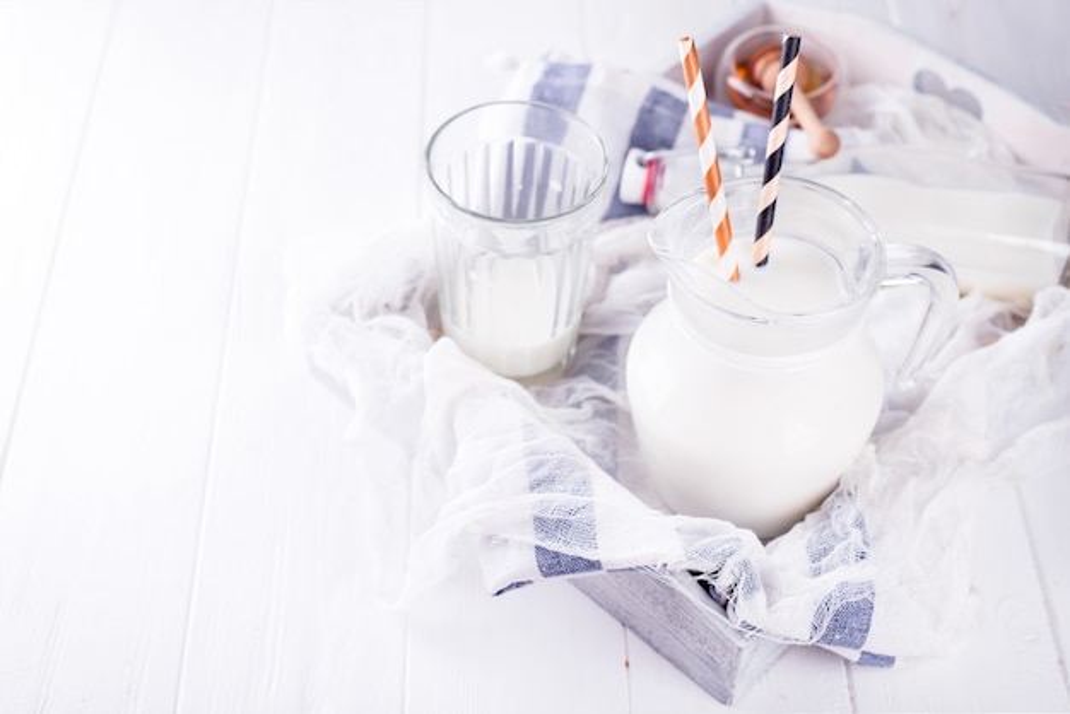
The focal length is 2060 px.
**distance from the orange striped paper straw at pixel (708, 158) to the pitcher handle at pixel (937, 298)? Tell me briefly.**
They're about 14.2 centimeters apart.

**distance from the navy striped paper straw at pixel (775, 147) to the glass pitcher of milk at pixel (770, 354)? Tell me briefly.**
They're about 9.9 centimeters apart.

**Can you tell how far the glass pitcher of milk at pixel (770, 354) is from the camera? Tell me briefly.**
Somewhere near 96.9 centimeters.

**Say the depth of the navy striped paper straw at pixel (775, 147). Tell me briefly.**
It's 93.7 centimeters away.

